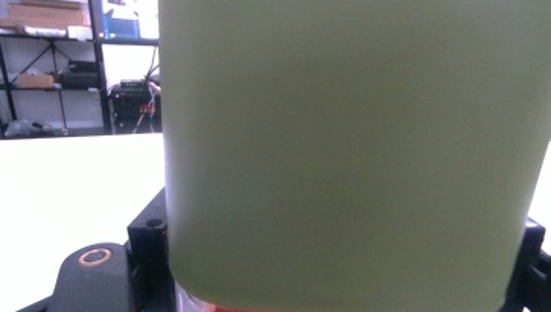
Relative to the camera, the point at column 47, row 140 sits at a depth of 15.6 in.
The camera sees the point at column 70, row 41 at a depth of 104.4 in.
The picture puts the point at column 267, row 308 at a depth of 2.5 in.
Measured from the camera, the point at column 44, row 160 is 13.1 in away.
By my estimate, the point at column 433, row 305 is 2.4 in from the camera.
Of the point at column 111, row 96 and the point at column 332, row 308, the lower depth value goes to the point at column 332, row 308.
The Euclidean distance from the point at column 267, row 308 to the point at column 433, row 305 measures 1.2 in.
